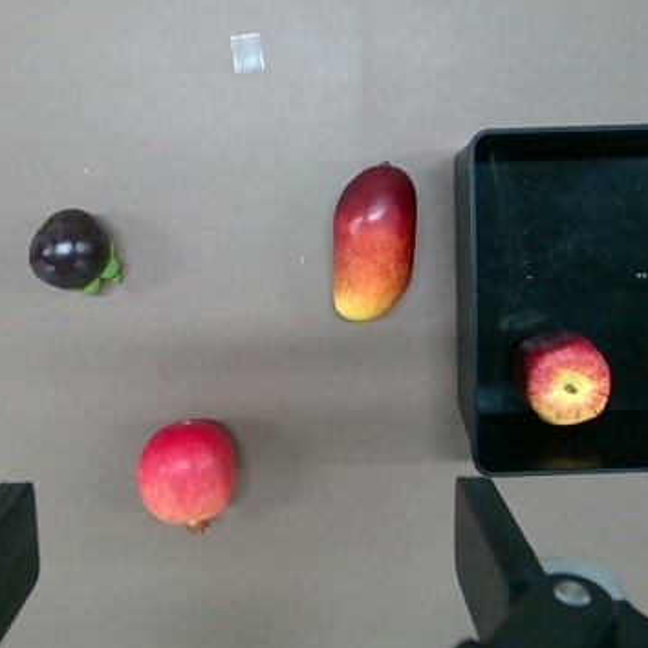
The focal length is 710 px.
What is the real-world size of the dark-red-and-yellow fruit at its longest? Round it. Spell it out.
Answer: Twelve centimetres
To grasp the dark-red-and-yellow fruit, what opening width is needed? Round it. Spell it out.
Answer: Six centimetres
what is distance of the small pale square tag to the camera
Round it. Spell it out.
Answer: Fifty-seven centimetres
